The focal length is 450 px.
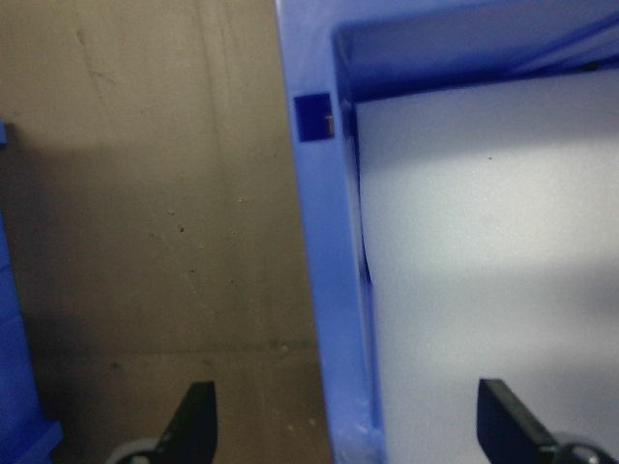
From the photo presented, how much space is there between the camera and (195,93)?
231mm

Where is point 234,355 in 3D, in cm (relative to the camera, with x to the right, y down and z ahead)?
(-4.6, 7.2, 26.1)

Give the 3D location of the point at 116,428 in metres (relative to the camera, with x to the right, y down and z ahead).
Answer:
(-0.124, 0.125, 0.282)

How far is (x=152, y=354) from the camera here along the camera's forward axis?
267mm

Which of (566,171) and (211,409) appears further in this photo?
(566,171)

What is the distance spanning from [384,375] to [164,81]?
0.19 meters

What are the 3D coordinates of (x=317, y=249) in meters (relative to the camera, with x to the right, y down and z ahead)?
(0.001, 0.004, 0.107)

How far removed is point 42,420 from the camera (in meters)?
0.28

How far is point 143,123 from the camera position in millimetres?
237

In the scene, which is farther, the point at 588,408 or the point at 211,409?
the point at 588,408

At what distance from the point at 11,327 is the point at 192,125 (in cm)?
15.9

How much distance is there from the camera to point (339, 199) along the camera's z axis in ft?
0.34

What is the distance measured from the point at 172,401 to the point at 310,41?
9.61 inches

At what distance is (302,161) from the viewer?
0.335 ft

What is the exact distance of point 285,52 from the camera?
0.317 ft

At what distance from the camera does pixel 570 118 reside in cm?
19.4

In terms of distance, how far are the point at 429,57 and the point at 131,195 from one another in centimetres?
17.9

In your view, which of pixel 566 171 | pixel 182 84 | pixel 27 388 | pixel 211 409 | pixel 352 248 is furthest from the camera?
pixel 27 388

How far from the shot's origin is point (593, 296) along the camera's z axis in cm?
21.0

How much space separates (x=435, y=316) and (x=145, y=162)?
0.17 meters

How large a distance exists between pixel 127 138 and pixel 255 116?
0.235 ft

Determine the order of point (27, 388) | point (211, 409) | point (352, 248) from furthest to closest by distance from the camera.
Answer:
point (27, 388) → point (211, 409) → point (352, 248)
